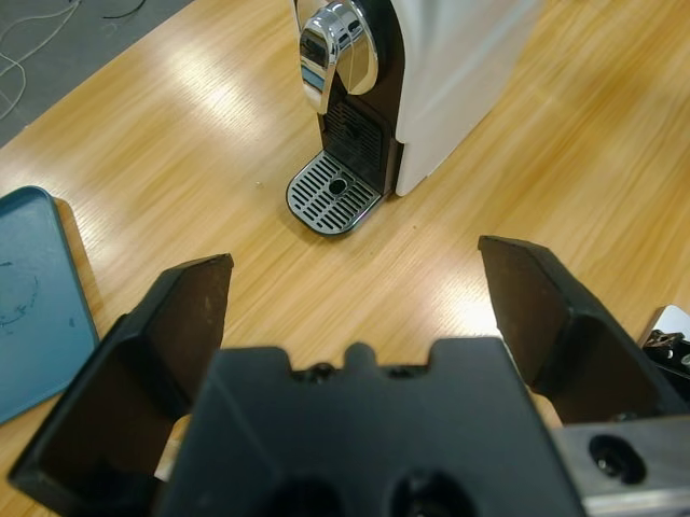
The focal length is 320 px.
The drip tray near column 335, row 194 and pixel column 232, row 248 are 124 mm apart.
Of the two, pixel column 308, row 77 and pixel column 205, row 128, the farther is pixel column 205, row 128.
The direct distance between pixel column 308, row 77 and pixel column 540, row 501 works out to 236 mm.
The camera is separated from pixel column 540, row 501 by 38 mm.
